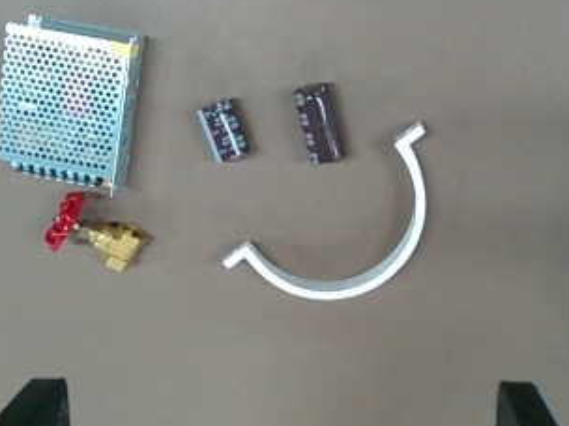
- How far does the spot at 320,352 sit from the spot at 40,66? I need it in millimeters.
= 334
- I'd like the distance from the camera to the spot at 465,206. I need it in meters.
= 0.60
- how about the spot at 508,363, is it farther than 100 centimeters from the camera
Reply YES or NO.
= NO
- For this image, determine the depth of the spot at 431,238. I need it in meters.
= 0.61
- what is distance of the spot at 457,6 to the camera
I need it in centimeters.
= 56
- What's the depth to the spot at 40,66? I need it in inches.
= 22
